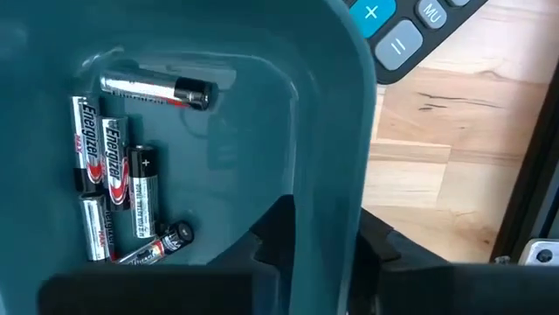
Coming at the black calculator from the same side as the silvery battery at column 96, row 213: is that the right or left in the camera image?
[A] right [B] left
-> [B]
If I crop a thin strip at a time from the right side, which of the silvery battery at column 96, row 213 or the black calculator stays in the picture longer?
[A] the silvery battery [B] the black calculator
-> [A]
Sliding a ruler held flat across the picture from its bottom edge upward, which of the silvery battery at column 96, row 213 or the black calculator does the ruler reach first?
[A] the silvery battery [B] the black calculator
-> [A]
